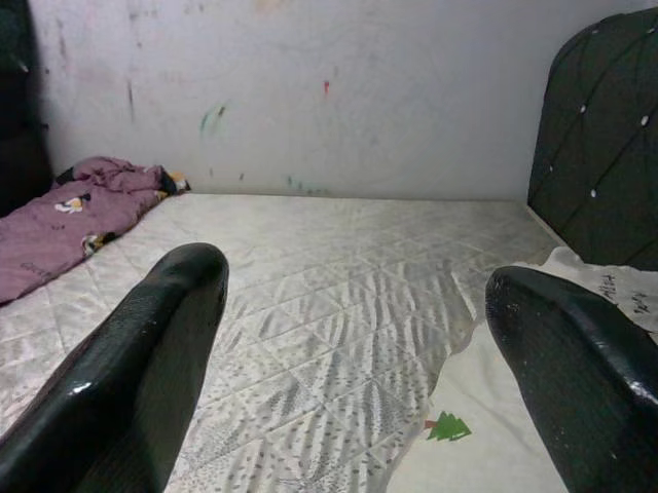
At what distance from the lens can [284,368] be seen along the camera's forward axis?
27.35 inches

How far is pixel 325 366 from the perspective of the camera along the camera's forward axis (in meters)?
0.699

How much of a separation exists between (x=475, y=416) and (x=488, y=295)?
0.395 meters

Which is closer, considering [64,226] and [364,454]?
[364,454]

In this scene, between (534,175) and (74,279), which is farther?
(534,175)

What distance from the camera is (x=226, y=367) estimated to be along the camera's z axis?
2.283 ft

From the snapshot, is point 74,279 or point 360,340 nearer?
point 360,340

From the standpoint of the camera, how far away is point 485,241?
1133mm

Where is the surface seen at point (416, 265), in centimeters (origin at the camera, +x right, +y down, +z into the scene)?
(20.8, 4.9, 102.2)

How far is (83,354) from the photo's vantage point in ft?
0.199

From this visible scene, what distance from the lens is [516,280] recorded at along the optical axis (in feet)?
0.297

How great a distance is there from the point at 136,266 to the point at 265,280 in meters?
0.346

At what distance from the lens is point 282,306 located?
86.2cm

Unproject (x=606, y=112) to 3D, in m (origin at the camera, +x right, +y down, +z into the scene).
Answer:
(0.613, -0.297, 0.924)

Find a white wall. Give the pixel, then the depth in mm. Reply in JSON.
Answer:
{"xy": [340, 93], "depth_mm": 1383}

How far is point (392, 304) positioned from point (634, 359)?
81.6 cm

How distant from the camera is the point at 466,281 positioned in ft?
3.102

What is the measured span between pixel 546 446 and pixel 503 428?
39.2cm
